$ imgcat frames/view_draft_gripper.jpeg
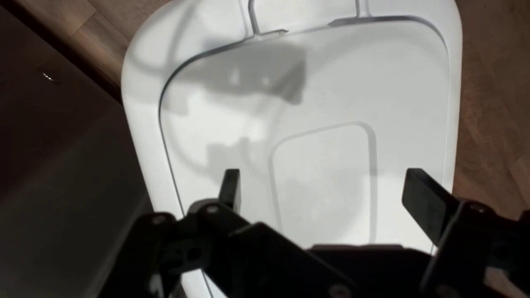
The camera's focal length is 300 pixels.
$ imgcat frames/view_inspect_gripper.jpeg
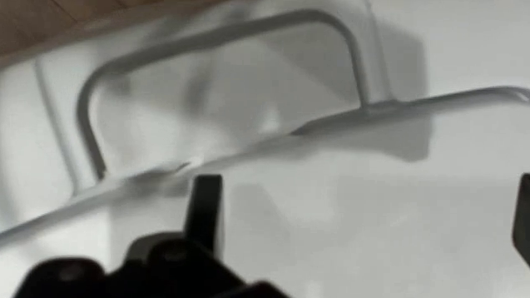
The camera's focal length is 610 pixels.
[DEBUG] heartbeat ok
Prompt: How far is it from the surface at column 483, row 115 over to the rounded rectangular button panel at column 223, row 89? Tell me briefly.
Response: Close to 8.8 centimetres.

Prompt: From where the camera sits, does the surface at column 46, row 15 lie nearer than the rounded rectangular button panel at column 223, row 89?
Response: nope

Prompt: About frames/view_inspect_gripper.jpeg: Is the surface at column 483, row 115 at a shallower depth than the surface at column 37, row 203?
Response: nope

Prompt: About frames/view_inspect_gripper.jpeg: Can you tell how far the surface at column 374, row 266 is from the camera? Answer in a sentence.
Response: I'd say 20.7 centimetres.

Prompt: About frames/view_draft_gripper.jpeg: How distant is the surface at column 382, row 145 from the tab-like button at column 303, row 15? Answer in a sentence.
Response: It comes to 14.0 centimetres.

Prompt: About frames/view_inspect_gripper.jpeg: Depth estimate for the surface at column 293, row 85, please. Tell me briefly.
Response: Estimated at 18.9 centimetres.

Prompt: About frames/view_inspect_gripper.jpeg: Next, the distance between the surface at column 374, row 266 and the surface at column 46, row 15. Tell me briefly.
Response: Roughly 60.6 centimetres.

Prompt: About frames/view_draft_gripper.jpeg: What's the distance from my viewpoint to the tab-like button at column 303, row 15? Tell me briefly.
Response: Maybe 23.6 centimetres.

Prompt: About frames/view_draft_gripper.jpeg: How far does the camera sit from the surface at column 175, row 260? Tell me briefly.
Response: Close to 11.1 centimetres.

